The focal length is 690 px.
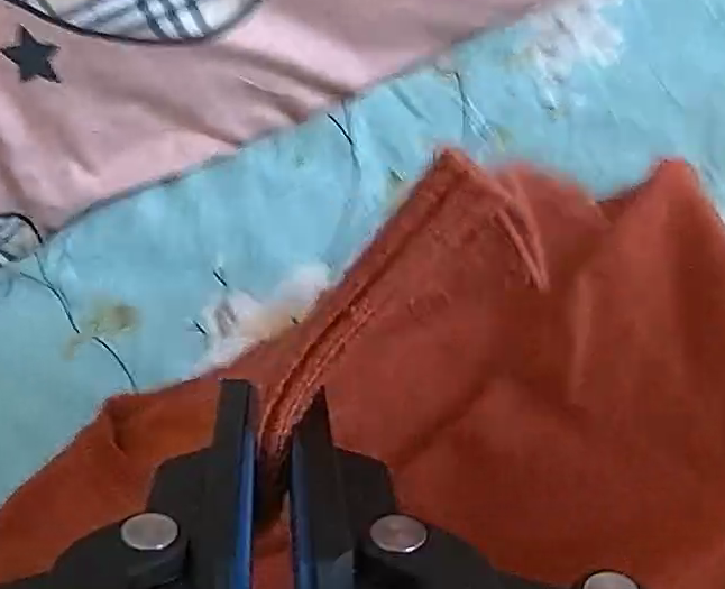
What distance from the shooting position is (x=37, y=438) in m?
0.41

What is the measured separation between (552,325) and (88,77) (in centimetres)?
32.2

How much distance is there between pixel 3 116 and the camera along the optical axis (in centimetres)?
42.6

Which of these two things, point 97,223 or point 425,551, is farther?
point 97,223

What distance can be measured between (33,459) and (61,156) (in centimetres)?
21.4

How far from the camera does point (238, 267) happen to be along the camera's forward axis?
40.8 cm

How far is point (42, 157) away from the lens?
45.5 centimetres

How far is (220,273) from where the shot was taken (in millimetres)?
413

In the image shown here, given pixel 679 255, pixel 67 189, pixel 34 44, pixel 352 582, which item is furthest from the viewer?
pixel 67 189

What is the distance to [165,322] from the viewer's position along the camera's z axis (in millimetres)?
415

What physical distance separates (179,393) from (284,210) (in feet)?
0.41

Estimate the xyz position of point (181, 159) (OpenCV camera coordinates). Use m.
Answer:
(-0.124, -0.092, 0.459)

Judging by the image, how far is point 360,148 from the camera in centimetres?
39.7

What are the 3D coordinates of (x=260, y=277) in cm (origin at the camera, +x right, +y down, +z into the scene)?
(-5.8, -1.0, 39.6)

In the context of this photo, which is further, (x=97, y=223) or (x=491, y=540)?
(x=97, y=223)

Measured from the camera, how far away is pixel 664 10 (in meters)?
0.32

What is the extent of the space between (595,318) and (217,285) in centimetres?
23.9

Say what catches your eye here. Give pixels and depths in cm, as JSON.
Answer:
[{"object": "orange garment", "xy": [553, 435], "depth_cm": 24.4}]
